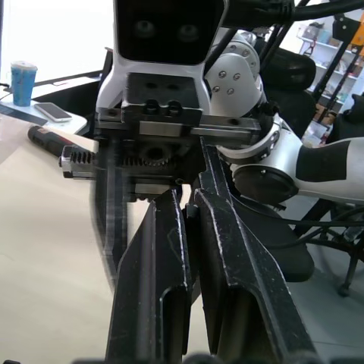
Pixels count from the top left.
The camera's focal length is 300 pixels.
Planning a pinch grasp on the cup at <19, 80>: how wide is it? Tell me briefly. 2.8 in, roughly.
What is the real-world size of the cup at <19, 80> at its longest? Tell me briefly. My estimate is 5.9 in.
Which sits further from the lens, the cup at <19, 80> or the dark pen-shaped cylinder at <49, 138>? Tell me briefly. The cup.
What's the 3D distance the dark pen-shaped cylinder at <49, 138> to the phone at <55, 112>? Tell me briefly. Around 19.7 in, point to point.
